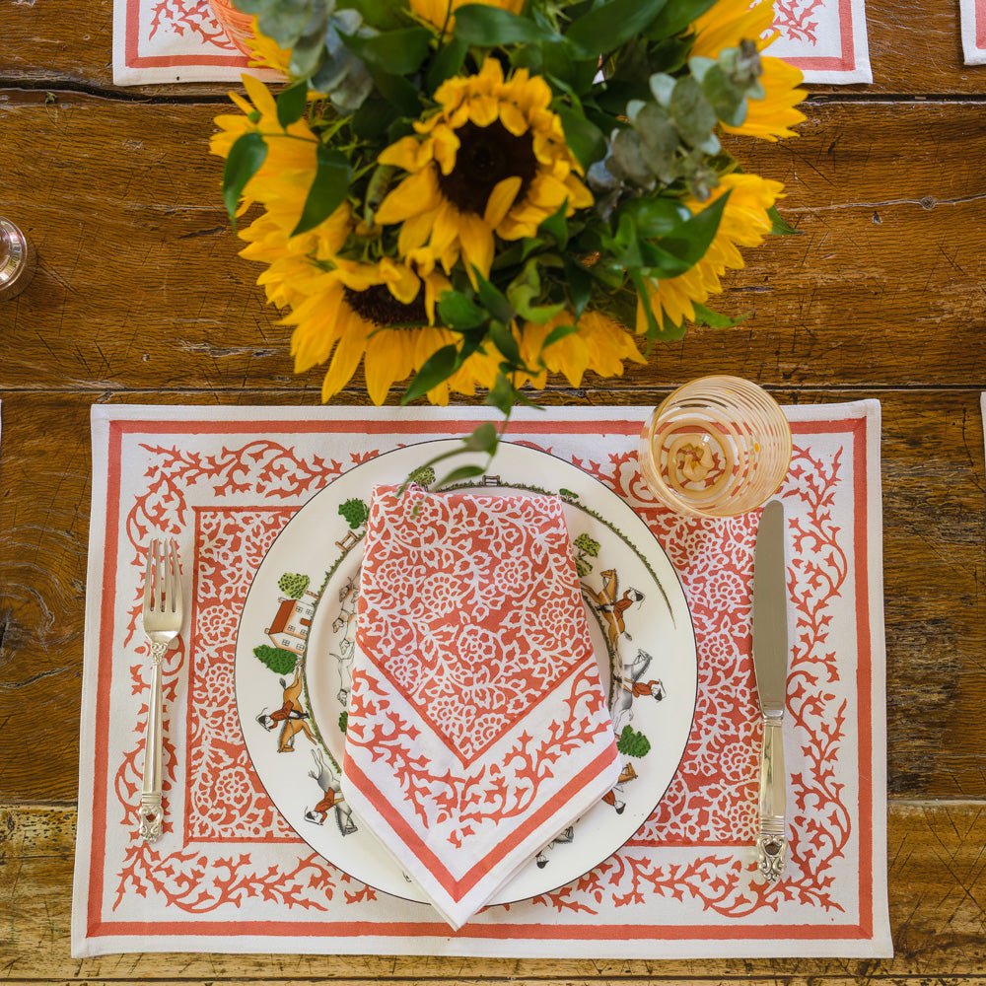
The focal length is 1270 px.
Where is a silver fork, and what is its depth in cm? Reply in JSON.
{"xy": [158, 639], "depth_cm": 75.0}
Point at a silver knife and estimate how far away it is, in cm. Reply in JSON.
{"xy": [771, 683], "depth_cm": 74.3}
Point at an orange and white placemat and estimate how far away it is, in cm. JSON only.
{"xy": [587, 916], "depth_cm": 75.0}
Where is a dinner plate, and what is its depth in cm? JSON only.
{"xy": [322, 662], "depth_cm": 74.2}
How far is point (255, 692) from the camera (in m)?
0.735
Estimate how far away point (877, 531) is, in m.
0.768
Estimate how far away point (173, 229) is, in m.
0.769
